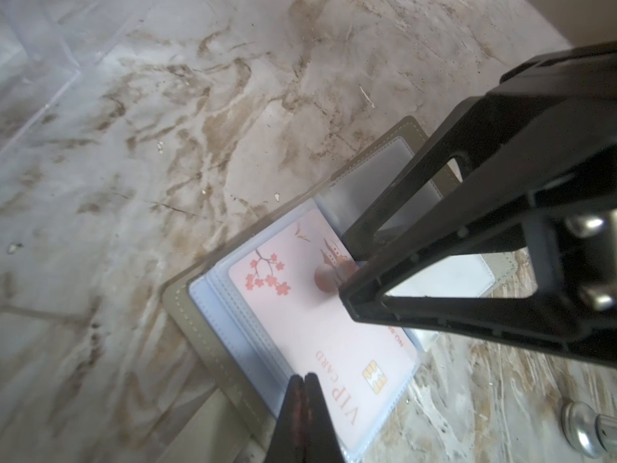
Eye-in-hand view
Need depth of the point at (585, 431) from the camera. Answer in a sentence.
The point at (585, 431) sits about 0.163 metres away.

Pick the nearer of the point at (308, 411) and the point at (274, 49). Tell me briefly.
Closer: the point at (308, 411)

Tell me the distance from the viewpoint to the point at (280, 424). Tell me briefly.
Looks like 0.069 metres.

